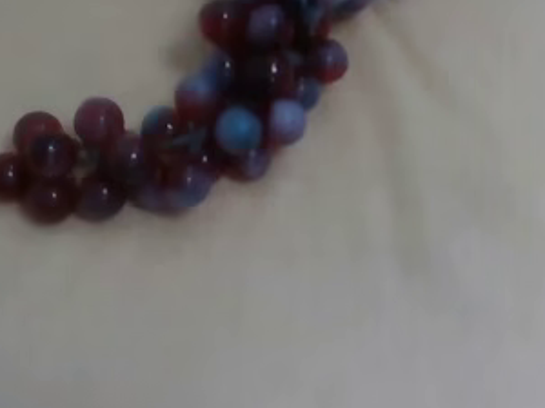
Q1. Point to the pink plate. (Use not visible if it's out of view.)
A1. not visible

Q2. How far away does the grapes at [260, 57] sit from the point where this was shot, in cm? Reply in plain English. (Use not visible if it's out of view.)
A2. About 42.0cm.

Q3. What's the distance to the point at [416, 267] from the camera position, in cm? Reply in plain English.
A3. Roughly 40.8cm.

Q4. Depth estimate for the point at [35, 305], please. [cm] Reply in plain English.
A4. About 40.9cm from the camera.

